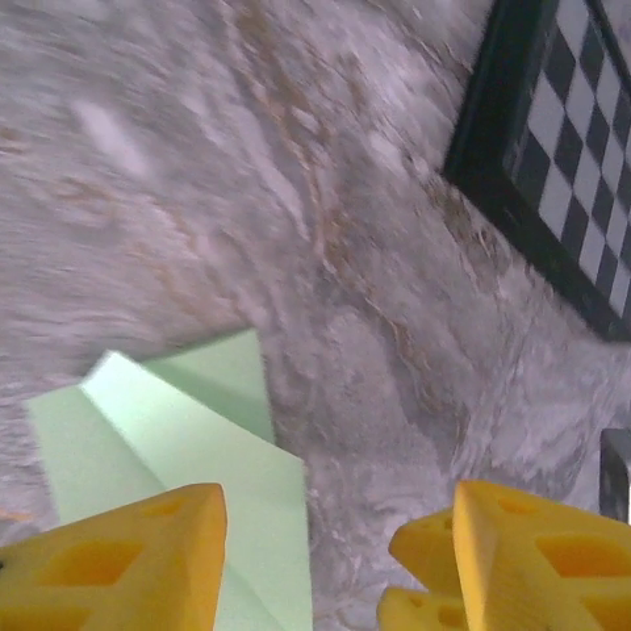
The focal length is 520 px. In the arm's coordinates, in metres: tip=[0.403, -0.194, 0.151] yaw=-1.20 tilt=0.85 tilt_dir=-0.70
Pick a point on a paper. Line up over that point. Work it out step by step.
Paper: pixel (126, 437)
Where the gripper would land: (84, 393)
Offset right in the picture ≈ 0.014 m
Offset up in the picture ≈ -0.019 m
Picture right, in the arm's axes = (cos(yaw), sin(yaw)) = (cos(-1.20), sin(-1.20)) = (0.362, -0.932)
Picture up, in the arm's axes = (-sin(yaw), cos(yaw)) = (0.932, 0.362)
Move = offset right · picture right + offset up · picture up = 0.014 · (0.362, -0.932) + (-0.019) · (0.932, 0.362) = (-0.013, -0.020) m
Target = tip + move = (0.403, -0.194) + (-0.013, -0.020) = (0.390, -0.214) m
Distance to move = √((-0.013)² + (-0.020)²) = 0.024 m
Lined up to begin with (within 0.02 m)? 0.024 ≥ 0.02, so no
